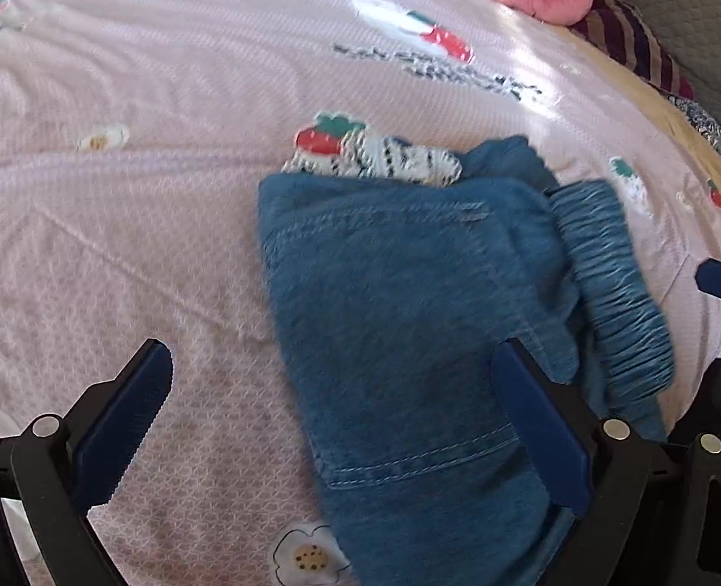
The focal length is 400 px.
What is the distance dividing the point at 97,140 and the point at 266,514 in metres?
0.22

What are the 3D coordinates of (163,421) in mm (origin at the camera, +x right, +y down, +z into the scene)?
(-71, 50, 130)

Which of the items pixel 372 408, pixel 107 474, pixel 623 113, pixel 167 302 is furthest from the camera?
pixel 623 113

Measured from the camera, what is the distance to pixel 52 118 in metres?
0.18

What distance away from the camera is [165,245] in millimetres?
166

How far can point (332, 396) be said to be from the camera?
0.13 m

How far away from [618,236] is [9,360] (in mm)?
257

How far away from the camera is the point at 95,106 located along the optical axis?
0.20 metres

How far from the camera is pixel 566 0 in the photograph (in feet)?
2.50

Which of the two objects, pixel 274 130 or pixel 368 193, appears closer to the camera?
pixel 368 193

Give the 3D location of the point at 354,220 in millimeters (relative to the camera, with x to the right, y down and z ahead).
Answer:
(-2, -27, 147)

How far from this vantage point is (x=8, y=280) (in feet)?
0.42

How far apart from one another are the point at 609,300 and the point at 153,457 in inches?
7.08

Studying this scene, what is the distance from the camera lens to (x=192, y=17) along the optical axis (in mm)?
280

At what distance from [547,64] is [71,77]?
1.903 ft

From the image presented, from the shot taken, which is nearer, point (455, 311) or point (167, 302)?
point (455, 311)

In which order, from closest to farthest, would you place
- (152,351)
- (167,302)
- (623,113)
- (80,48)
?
(152,351), (167,302), (80,48), (623,113)

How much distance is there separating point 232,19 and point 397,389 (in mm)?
360

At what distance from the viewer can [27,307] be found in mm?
127

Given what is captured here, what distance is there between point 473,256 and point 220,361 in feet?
0.34

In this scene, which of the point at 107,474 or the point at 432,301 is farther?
the point at 432,301

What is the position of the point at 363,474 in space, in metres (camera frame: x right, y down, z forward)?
(0.002, 0.059, 0.118)

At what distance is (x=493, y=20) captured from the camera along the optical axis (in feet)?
1.63
